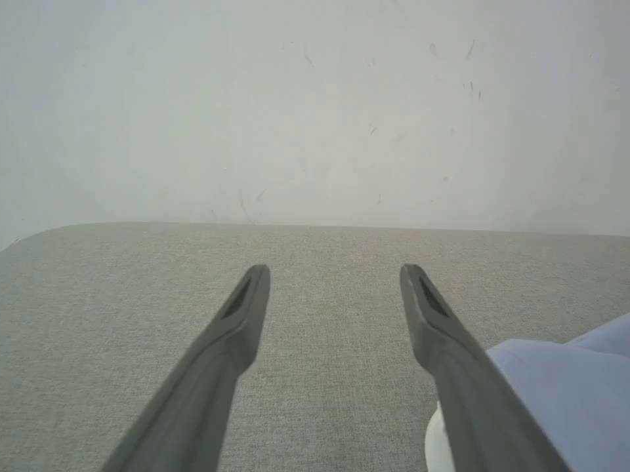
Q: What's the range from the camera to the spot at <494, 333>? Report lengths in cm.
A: 27.2 centimeters
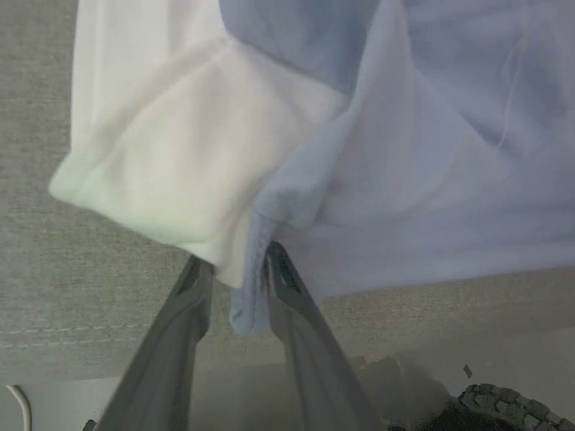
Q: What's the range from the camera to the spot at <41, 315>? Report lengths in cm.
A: 9.8 centimeters
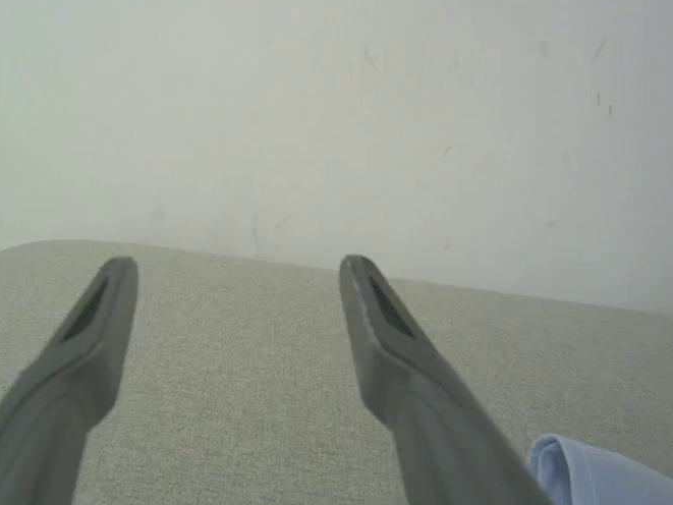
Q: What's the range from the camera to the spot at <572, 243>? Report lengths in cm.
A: 72.0 centimeters
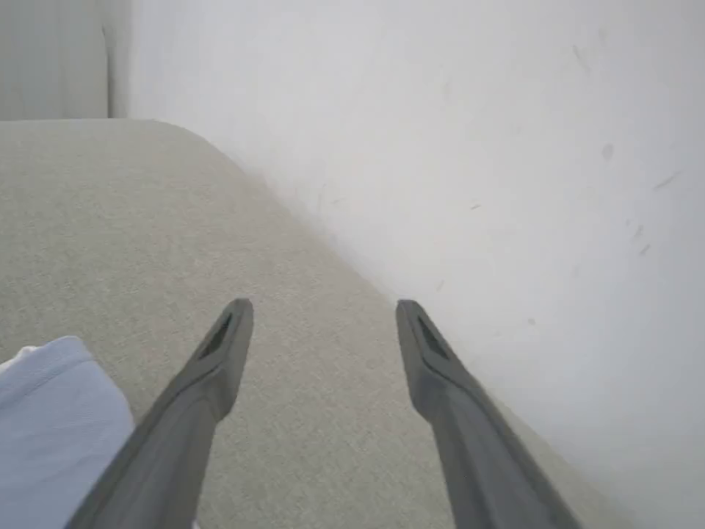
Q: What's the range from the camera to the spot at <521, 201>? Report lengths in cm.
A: 46.2 centimeters
